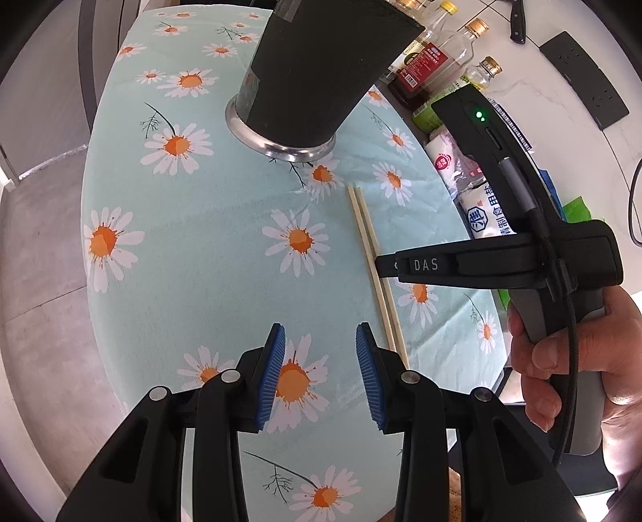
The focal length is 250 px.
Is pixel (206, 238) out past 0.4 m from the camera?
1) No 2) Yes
1
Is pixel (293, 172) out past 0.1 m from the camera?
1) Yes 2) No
1
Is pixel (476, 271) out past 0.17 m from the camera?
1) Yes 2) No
2
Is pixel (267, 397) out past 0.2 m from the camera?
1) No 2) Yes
1
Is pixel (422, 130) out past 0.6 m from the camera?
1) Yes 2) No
2
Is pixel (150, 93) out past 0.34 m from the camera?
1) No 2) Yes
1
